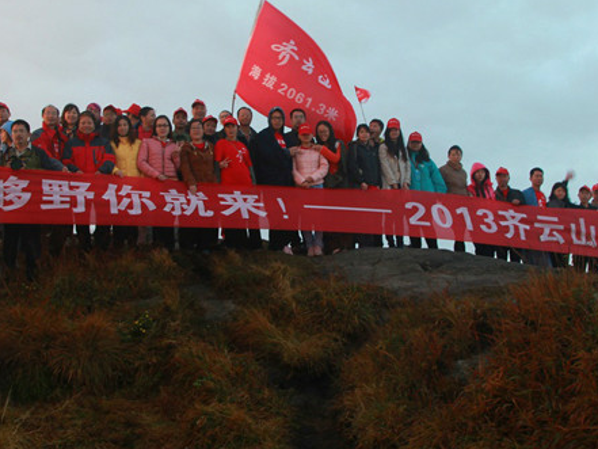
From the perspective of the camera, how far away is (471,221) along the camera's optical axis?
43.9 ft

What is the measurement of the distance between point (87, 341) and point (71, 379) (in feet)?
1.48

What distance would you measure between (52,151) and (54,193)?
93cm

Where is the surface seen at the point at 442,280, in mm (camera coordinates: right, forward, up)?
(1821, 10629, -709)

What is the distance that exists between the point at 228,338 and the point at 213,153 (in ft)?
12.7

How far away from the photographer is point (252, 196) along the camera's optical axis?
1209 centimetres

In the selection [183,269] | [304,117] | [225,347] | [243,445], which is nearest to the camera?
[243,445]

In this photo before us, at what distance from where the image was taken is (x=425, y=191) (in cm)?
1324

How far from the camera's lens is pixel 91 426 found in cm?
721

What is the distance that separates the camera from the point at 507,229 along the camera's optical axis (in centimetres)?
1360

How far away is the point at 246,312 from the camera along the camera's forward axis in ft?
30.8

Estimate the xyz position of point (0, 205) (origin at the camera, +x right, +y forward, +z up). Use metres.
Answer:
(-3.88, 10.36, 0.25)

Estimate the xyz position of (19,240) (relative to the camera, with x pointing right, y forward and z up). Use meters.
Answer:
(-3.98, 11.37, -0.23)

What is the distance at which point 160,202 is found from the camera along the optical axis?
11479 mm

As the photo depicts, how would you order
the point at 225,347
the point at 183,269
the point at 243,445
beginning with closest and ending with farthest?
1. the point at 243,445
2. the point at 225,347
3. the point at 183,269

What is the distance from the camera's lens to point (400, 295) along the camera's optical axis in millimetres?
10065

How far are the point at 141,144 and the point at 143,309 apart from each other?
3.21m

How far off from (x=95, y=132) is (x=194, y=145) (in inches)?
58.1

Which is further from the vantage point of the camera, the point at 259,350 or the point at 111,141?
the point at 111,141

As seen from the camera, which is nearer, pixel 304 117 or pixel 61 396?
pixel 61 396

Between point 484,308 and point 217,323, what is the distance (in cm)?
304

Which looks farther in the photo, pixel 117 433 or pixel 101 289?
pixel 101 289

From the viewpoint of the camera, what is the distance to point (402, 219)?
42.6 feet
